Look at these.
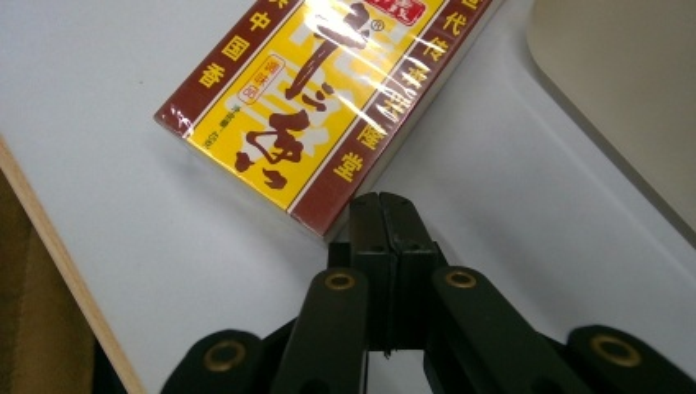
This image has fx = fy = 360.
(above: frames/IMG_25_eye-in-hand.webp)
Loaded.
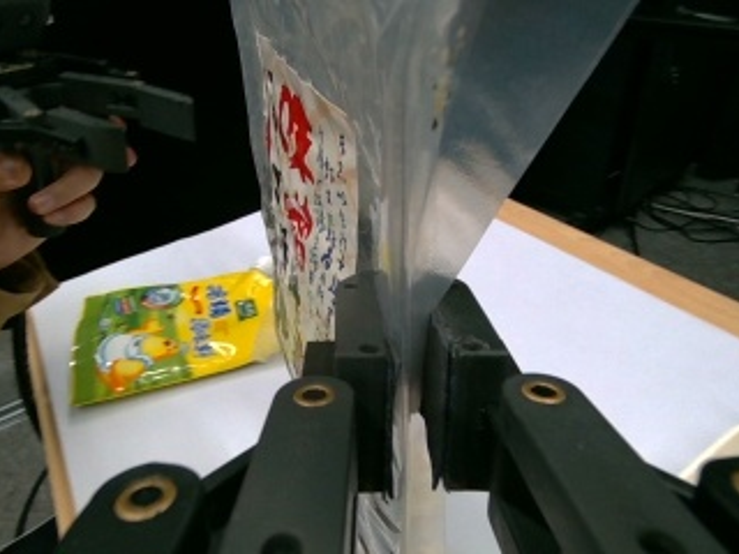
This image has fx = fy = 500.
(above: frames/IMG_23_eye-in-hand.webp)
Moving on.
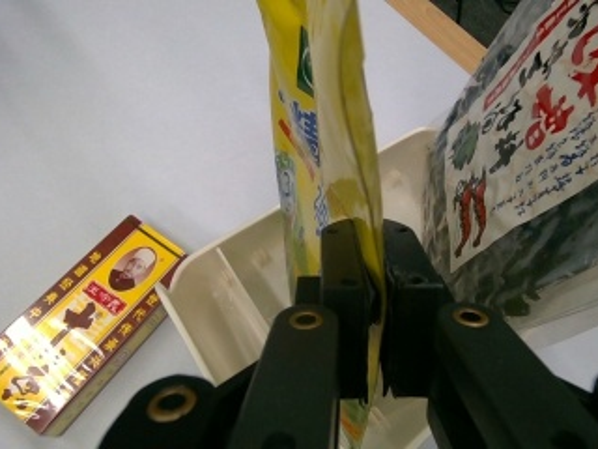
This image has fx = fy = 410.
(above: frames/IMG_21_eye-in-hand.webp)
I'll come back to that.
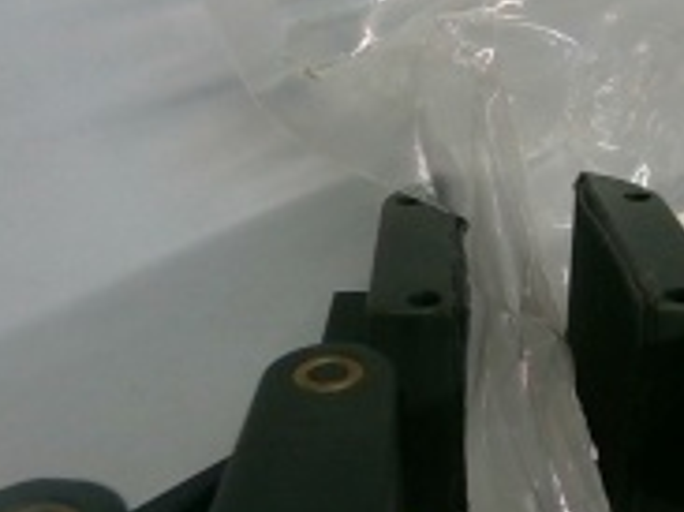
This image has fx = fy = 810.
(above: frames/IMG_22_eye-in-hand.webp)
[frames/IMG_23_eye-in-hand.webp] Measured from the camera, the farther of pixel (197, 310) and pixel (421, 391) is pixel (197, 310).
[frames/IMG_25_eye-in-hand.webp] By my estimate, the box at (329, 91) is 9.9 cm from the camera.
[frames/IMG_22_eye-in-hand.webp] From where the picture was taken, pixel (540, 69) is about 11.9 cm away.
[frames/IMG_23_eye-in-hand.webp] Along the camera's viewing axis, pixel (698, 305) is 48.2 cm out.
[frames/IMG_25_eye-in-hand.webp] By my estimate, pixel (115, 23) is 13.3 cm from the camera.
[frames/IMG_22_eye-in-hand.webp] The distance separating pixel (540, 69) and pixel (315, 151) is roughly 3.6 cm.
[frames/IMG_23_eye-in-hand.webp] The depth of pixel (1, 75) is 26.6 cm.
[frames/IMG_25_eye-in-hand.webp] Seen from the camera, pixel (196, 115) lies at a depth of 9.8 cm.
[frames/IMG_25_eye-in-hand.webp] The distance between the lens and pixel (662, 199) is 11.1 cm.
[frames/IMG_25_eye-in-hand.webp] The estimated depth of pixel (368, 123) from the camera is 9.7 cm.
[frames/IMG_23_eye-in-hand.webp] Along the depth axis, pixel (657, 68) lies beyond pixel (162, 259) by 89.1 cm.
